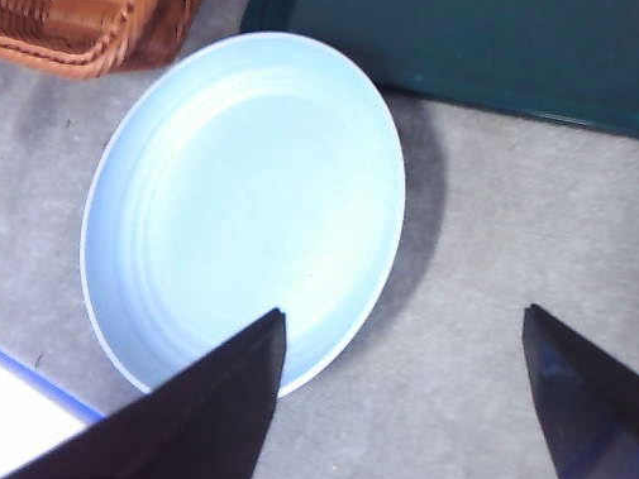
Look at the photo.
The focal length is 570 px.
Compared with the fingertips, the black tray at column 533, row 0 sits off to the side by 64 millimetres right.
To point straight at the black tray, the robot's hand shifts in its camera picture up.
